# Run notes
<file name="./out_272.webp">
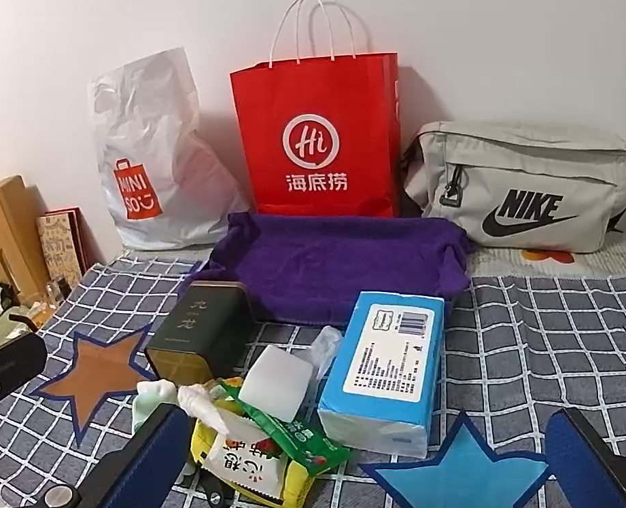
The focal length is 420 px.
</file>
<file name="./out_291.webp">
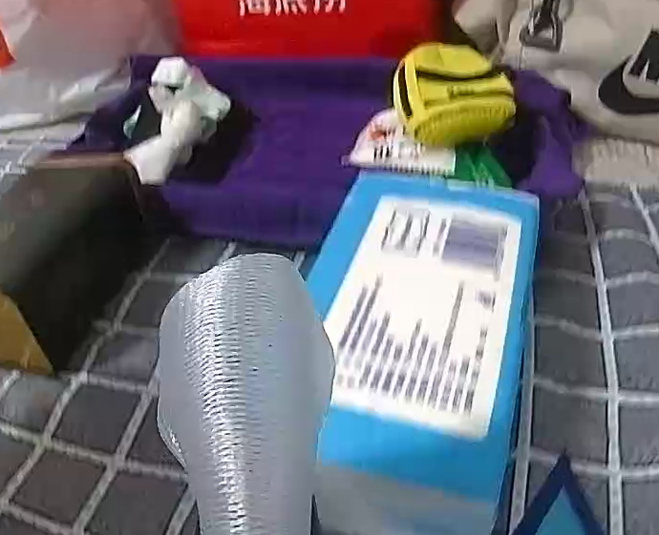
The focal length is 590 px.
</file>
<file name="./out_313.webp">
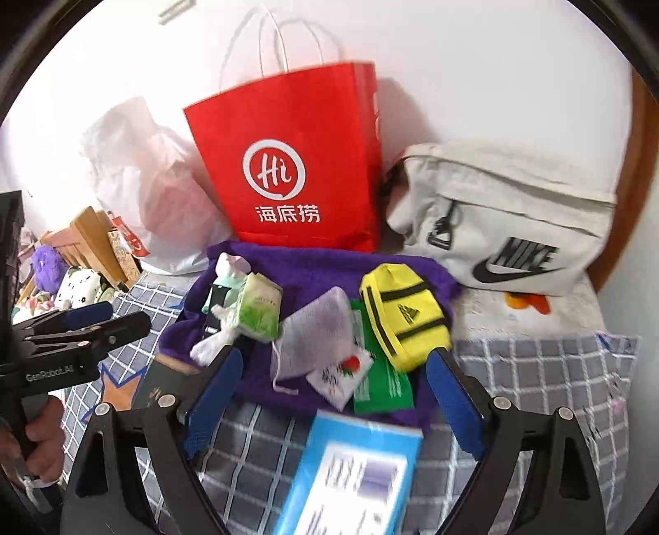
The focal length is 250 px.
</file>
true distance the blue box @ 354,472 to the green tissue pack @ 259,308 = 8.0 in.
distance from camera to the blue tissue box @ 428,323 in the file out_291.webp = 8.1 in.
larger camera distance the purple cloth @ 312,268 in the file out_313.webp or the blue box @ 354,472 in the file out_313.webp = The purple cloth.
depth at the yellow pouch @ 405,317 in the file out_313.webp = 9.4 in.
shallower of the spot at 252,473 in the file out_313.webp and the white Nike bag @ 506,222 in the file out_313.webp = The spot at 252,473 in the file out_313.webp.
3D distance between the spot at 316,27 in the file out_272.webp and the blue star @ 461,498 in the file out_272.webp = 26.6 in.
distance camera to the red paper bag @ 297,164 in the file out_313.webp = 10.7 in.
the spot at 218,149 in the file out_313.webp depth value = 10.8 in.
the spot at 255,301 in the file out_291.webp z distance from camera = 4.1 in.
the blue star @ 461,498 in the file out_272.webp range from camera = 10.8 in.
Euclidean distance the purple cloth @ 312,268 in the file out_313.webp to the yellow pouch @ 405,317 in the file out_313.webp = 6.7 in.
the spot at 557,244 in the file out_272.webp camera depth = 21.3 in.
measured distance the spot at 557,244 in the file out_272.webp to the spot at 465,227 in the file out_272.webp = 5.6 in.
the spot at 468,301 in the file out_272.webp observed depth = 19.1 in.
